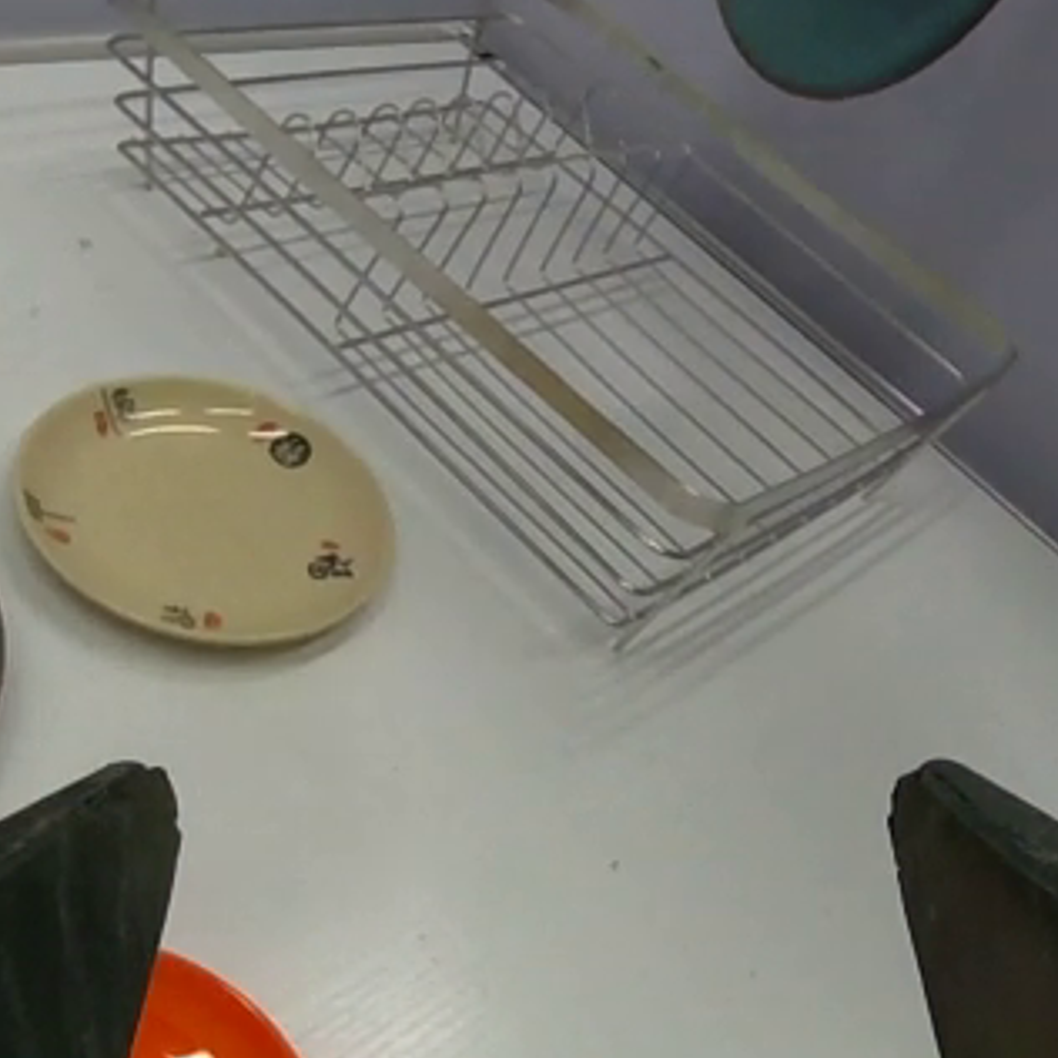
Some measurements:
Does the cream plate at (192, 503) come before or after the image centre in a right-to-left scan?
after

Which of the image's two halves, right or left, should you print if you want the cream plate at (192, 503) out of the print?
right

